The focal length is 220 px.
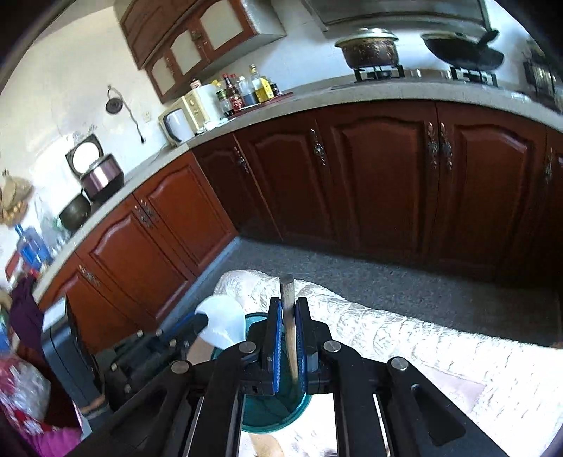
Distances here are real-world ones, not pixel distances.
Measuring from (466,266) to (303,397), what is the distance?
34.78 inches

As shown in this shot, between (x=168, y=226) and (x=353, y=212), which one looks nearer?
(x=353, y=212)

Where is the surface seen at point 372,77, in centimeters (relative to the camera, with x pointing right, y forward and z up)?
(34.5, 58.8, 67.0)

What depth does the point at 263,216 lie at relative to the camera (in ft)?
3.850

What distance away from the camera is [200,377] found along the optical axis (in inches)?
2.50

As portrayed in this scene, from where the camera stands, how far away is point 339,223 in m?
0.918

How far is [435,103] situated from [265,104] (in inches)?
30.11

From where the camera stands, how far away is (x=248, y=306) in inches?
13.81

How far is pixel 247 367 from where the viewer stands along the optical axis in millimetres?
71

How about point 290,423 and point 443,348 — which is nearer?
point 290,423

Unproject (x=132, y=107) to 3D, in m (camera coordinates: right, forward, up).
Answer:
(-1.126, 1.050, 1.064)

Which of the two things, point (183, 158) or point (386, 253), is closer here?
point (386, 253)

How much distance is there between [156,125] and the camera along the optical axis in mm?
1257

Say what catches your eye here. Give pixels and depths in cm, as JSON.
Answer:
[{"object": "teal bowl", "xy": [271, 415], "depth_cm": 16.5}, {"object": "slim wooden utensil", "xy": [288, 299], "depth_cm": 11.5}]

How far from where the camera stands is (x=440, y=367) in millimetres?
179

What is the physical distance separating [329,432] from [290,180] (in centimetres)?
86.6

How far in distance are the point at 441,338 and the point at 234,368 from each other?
9.80 inches

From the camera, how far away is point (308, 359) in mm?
72
